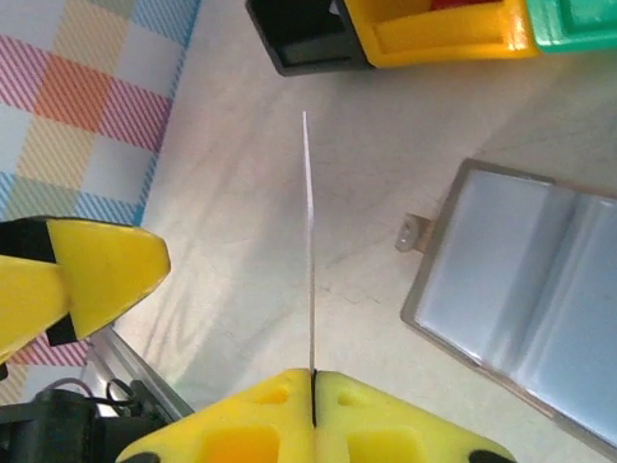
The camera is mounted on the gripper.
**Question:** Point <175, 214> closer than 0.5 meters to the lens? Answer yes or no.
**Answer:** No

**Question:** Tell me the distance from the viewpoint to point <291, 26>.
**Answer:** About 0.409 meters

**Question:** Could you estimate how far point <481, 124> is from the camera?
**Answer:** About 0.293 meters

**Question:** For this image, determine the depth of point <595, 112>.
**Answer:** About 0.242 meters

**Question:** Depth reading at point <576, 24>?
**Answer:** About 0.218 meters

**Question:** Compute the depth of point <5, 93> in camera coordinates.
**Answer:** About 0.649 meters

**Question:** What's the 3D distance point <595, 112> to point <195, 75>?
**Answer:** About 0.540 meters

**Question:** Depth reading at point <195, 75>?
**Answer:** About 0.669 meters

